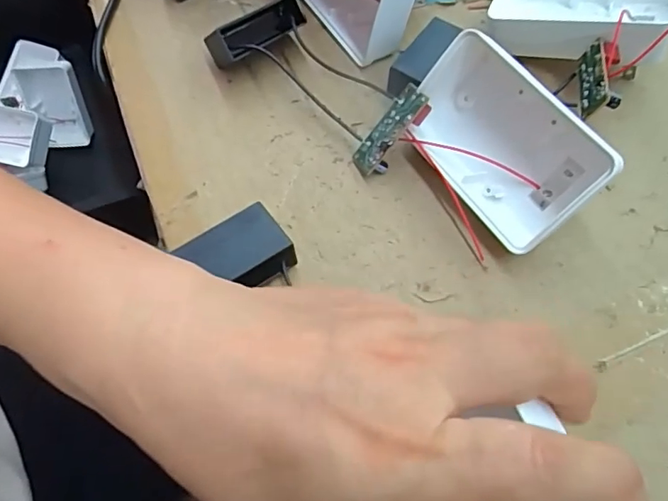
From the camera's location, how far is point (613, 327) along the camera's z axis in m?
0.216

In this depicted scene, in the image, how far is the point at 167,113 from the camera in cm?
26.4

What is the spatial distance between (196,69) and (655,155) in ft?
0.808

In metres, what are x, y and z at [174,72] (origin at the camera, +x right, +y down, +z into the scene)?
(-0.089, -0.098, 0.276)

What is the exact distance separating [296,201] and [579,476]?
162mm

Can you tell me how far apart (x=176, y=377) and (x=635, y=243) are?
0.700 ft

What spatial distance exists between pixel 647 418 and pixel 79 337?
210mm

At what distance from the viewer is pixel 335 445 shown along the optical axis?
12.7 centimetres

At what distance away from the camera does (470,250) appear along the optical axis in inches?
9.14

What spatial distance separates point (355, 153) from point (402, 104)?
0.108ft

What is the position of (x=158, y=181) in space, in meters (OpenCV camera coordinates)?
(-0.086, -0.034, 0.245)

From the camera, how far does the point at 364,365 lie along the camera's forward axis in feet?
0.452

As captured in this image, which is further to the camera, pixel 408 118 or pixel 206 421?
pixel 408 118

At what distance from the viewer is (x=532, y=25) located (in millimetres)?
257

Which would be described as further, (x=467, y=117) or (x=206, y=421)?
(x=467, y=117)

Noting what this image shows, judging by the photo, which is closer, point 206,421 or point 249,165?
point 206,421

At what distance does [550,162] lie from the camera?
0.227 m

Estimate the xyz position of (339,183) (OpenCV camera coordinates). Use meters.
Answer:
(0.003, -0.033, 0.247)

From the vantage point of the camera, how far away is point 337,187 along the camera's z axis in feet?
0.806

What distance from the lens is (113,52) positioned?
28.0 cm

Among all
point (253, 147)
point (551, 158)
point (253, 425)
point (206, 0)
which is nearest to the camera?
point (253, 425)

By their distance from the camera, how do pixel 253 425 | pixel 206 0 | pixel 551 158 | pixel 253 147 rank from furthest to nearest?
pixel 206 0 > pixel 253 147 > pixel 551 158 > pixel 253 425
